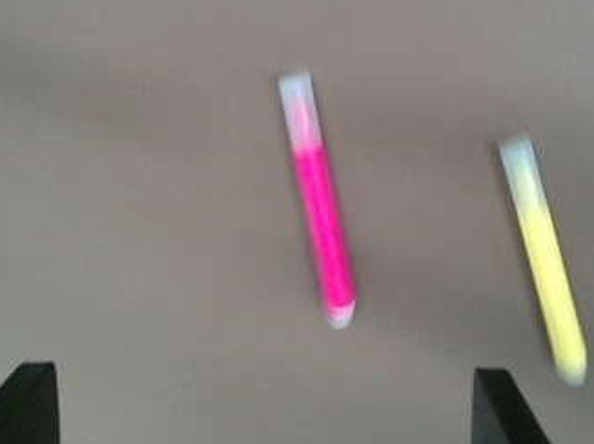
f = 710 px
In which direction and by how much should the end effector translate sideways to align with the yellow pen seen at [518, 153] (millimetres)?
Right by 109 millimetres
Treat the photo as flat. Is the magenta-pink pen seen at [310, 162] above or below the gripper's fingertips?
Above
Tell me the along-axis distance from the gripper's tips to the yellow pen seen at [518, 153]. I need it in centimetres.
17.9 centimetres
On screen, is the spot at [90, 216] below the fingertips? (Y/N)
N
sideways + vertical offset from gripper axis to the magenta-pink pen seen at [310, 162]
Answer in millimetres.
Right by 9 millimetres and up by 22 millimetres
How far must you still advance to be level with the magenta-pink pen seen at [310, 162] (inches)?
7.2 inches
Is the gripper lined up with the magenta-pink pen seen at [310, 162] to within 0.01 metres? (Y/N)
N
